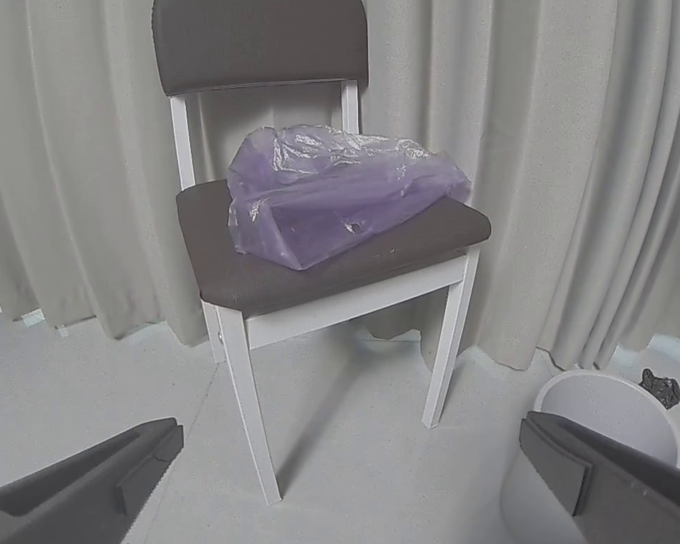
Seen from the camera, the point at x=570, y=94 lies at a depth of fifty-two centimetres.
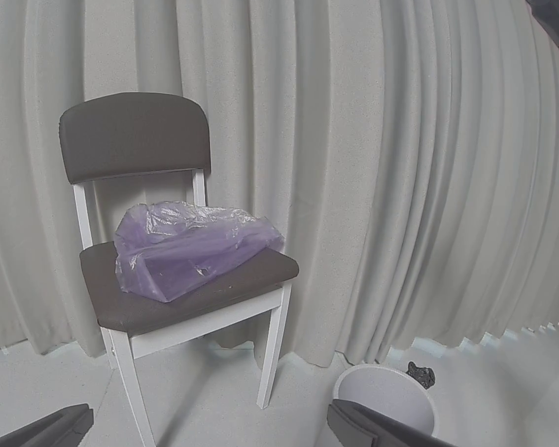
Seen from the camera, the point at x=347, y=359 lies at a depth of eighty-three centimetres.
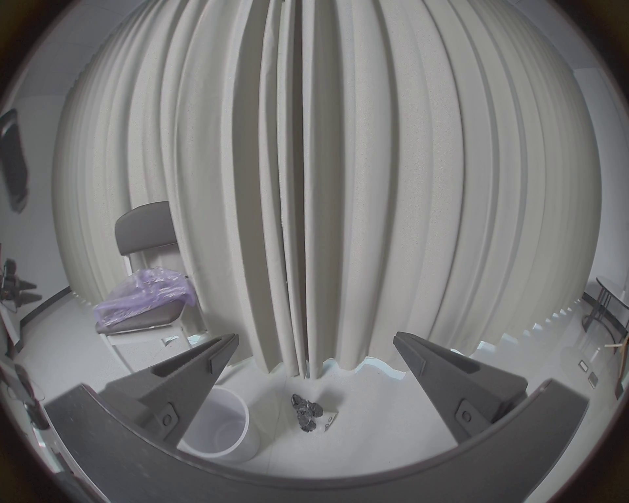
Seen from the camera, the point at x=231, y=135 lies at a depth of thirty-seven centimetres.
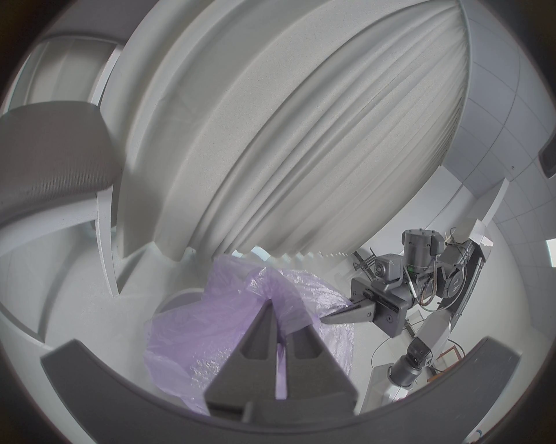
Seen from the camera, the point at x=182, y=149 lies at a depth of thirty-three centimetres.
